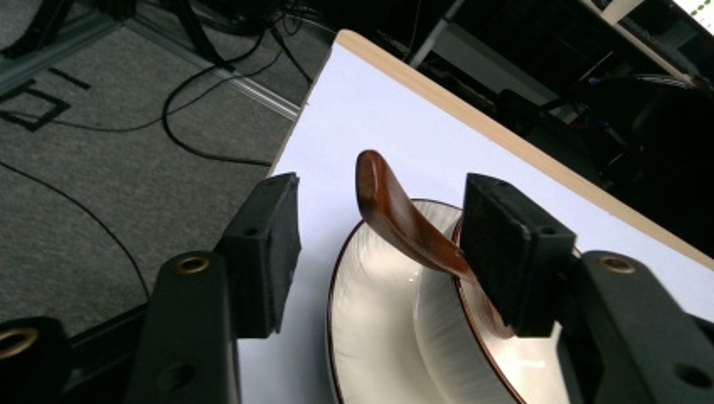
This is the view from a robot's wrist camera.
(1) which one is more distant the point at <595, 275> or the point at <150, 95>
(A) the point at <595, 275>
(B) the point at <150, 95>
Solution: B
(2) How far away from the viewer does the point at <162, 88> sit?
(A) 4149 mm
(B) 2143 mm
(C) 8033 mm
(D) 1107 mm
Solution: D
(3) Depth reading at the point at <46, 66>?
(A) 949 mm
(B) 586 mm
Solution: A
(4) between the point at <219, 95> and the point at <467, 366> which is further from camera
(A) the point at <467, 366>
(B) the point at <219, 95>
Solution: B
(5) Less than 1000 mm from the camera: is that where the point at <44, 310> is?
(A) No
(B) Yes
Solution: B
